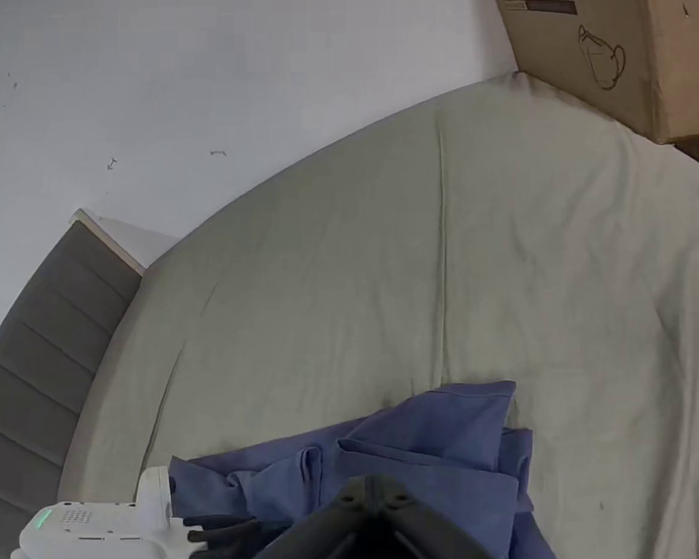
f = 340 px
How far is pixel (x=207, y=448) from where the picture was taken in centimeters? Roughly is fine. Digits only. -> 39
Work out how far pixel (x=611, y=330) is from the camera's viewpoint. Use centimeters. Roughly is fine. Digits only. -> 24
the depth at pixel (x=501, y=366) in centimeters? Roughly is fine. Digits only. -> 28
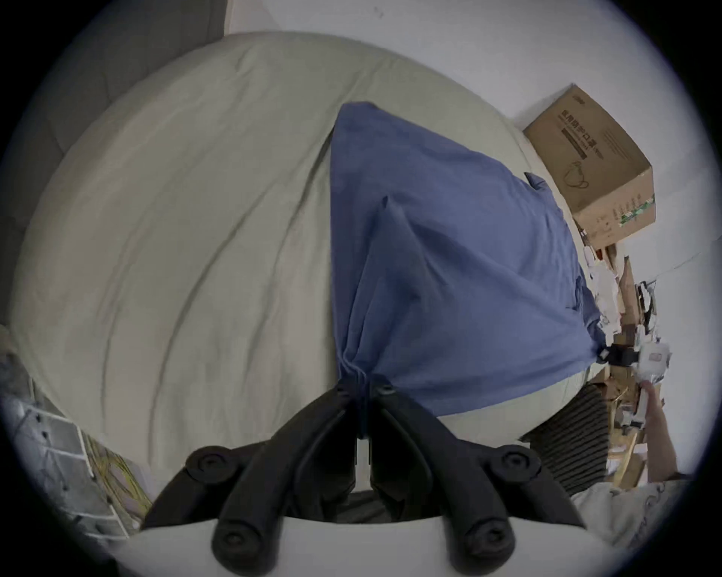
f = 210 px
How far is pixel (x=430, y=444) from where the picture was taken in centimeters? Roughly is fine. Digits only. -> 6
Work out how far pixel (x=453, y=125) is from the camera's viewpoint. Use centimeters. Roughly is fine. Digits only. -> 31
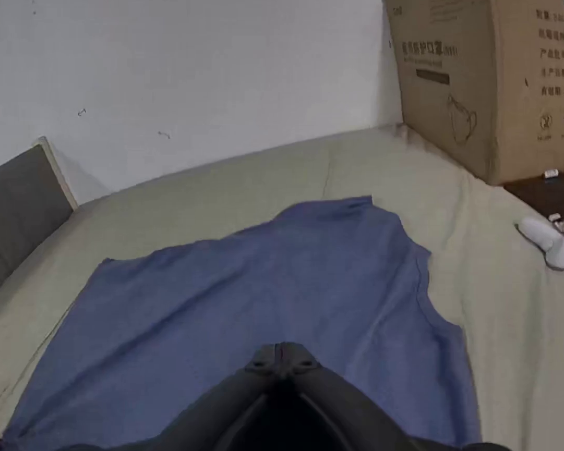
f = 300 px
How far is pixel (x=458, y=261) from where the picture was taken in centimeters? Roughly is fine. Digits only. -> 39
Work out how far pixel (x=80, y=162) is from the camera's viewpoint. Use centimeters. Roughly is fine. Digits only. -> 112
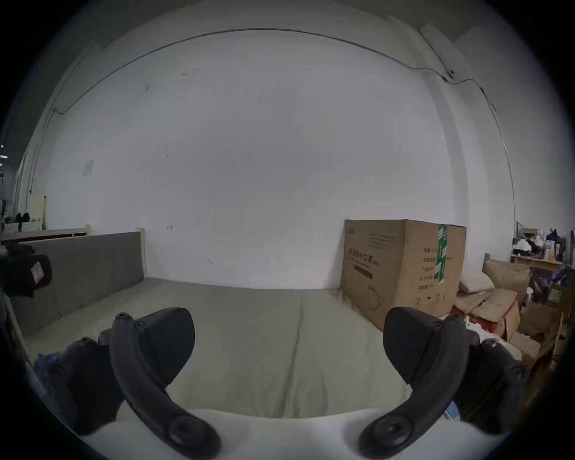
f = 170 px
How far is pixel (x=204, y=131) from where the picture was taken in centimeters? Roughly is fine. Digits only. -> 101
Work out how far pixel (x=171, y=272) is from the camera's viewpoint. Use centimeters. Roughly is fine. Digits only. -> 105
